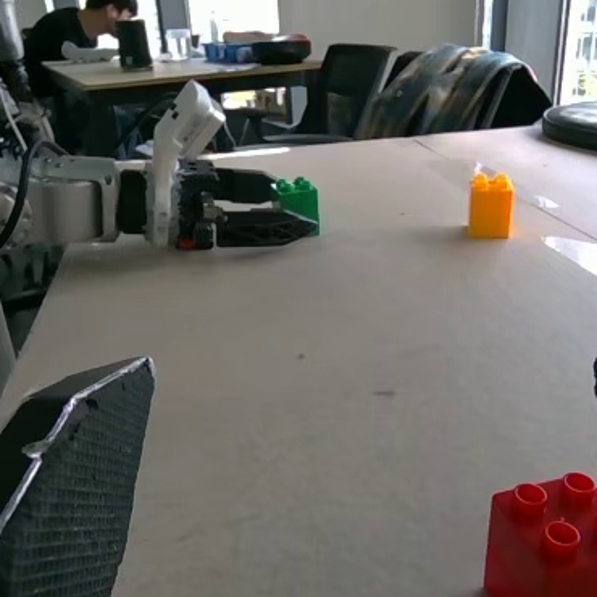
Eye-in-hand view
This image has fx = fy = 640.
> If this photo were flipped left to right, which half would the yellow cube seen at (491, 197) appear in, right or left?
left
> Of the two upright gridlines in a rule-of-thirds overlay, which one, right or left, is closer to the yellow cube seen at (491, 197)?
right
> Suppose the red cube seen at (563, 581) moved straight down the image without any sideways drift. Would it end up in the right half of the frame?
yes
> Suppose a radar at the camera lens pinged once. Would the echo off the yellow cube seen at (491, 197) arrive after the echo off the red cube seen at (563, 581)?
yes
